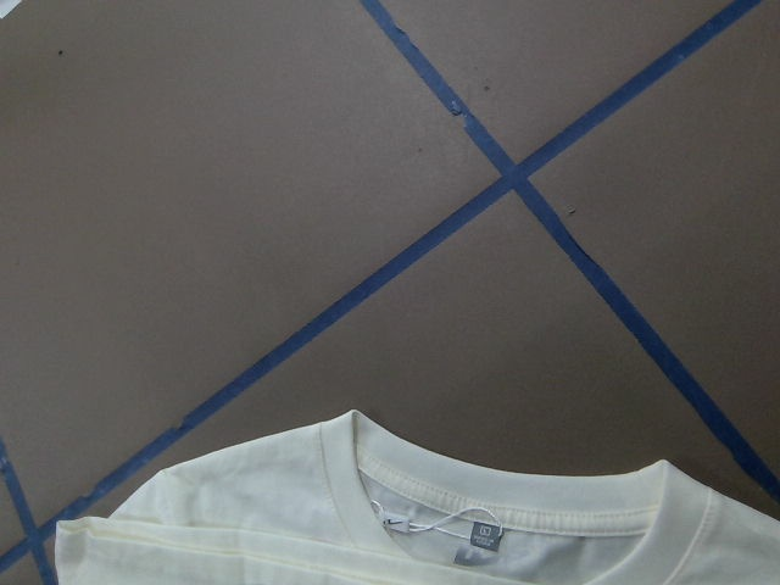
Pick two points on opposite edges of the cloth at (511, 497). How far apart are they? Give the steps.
Actual size ≈ 33.8 cm
Edges: (131, 497), (728, 497)
Apparent size = 728 - 131 = 597 px
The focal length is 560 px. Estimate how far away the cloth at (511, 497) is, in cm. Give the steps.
Distance = focal length * actual size / apparent size = 560 * 33.8 / 597 = 31.7 cm
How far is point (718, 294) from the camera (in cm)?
28.9
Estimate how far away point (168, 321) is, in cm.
37.8
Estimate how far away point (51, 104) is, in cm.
45.0
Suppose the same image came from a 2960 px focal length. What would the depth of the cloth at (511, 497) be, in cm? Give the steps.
Distance = focal length * actual size / apparent size = 2960 * 33.8 / 597 = 167.6 cm
